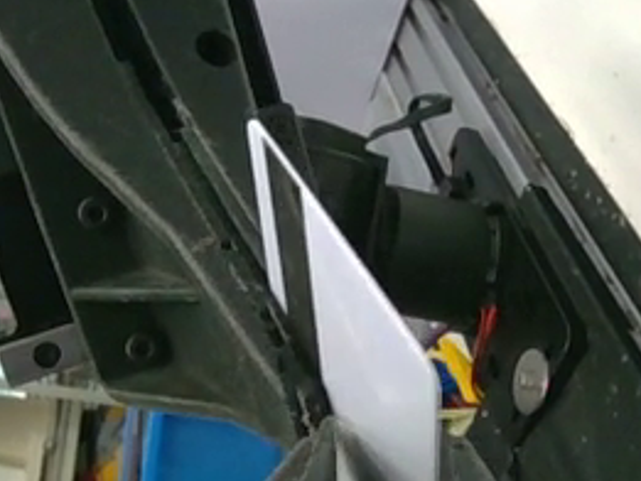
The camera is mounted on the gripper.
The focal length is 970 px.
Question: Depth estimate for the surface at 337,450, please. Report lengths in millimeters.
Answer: 153mm

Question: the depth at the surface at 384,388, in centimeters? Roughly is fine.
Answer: 13cm

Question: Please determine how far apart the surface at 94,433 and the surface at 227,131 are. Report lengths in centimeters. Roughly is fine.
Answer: 274cm

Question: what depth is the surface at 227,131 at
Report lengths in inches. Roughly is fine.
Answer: 7in

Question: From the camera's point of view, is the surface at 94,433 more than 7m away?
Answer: No

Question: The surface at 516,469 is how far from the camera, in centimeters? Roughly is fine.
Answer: 42cm

